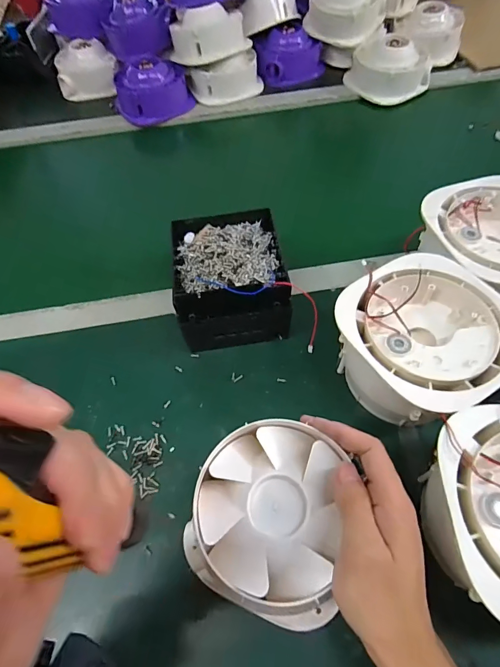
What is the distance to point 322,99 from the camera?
720mm

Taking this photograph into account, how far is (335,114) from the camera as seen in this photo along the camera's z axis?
1.029 m

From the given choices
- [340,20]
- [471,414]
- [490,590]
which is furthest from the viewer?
[340,20]

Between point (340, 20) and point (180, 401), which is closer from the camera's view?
point (180, 401)

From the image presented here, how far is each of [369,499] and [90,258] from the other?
0.911 metres

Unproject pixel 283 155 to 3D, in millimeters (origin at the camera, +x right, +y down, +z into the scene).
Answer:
(99, -529, 1128)

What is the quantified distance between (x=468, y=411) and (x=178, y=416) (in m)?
0.258

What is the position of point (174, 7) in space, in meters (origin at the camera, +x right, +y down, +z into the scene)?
(-0.139, -0.603, 0.702)

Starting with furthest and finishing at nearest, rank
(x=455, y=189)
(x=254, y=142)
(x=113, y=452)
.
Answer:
(x=254, y=142), (x=455, y=189), (x=113, y=452)

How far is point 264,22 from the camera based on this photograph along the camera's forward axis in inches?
28.50

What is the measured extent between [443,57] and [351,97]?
228 mm

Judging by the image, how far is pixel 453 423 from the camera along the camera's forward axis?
0.272m

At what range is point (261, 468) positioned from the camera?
28.1 centimetres

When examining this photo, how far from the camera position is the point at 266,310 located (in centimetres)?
39.4

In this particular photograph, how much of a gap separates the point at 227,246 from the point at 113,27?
0.622 m

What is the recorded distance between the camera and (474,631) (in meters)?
0.282

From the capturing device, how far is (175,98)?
0.699 meters

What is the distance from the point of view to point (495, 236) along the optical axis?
1.348 ft

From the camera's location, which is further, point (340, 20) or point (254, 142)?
point (254, 142)

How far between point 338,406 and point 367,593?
0.189 m

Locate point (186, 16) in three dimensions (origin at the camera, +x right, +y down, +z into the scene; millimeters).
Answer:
(-111, -556, 665)

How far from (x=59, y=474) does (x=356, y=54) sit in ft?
2.867

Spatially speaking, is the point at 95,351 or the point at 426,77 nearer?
the point at 95,351
